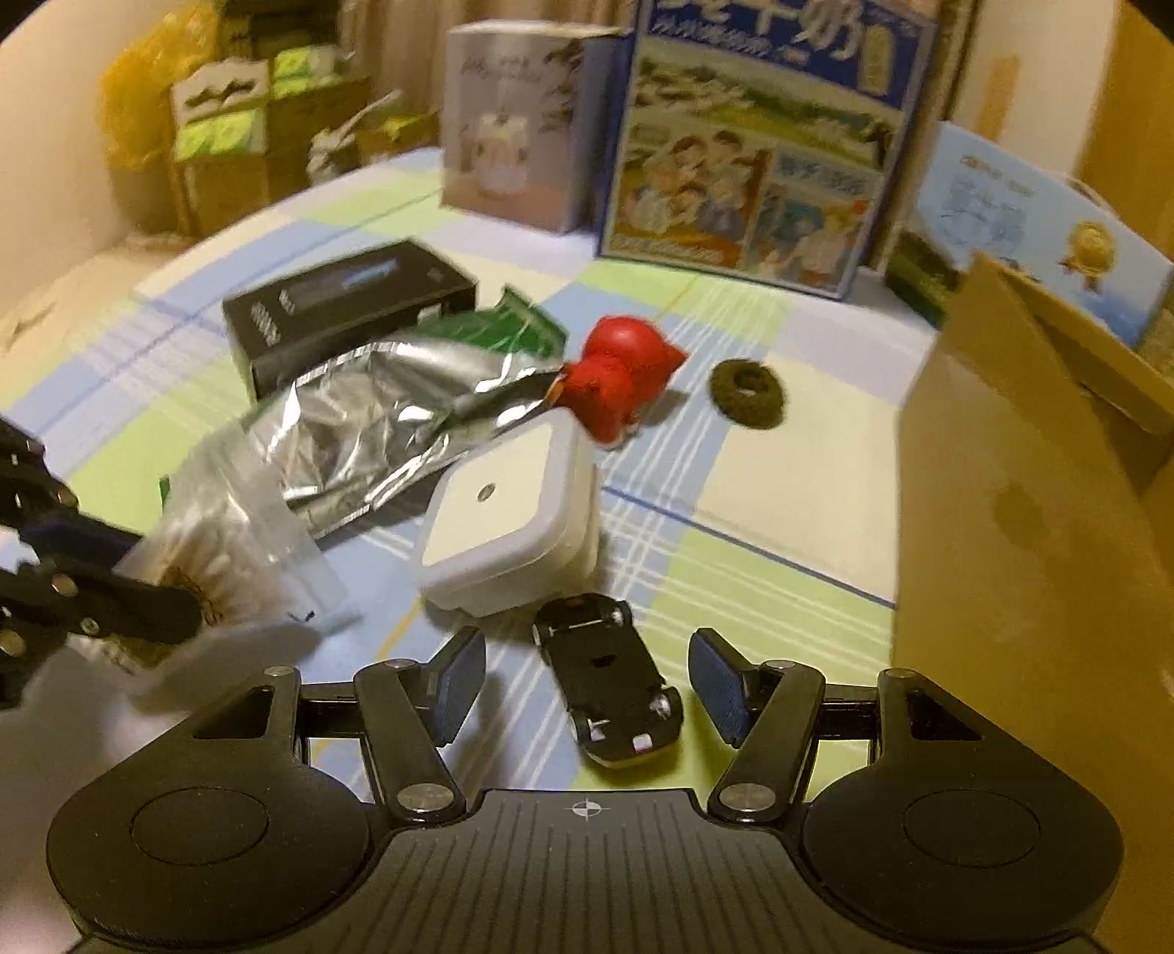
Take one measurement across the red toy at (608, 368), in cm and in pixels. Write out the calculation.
Actual span: about 4.2 cm
Opposite edges: (583, 347), (649, 403)
Span in the image = sqrt((649 - 583)^2 + (403 - 347)^2) = 87 px
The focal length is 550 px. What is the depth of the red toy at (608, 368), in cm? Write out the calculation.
Depth = focal length * actual span / span in the image = 550 * 4.2 / 87 = 26.6 cm
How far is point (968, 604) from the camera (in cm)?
14.6
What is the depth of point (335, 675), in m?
0.164
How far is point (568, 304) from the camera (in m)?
0.342
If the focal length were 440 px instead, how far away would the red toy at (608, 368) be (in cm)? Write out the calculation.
Depth = focal length * actual span / span in the image = 440 * 4.2 / 87 = 21.2 cm
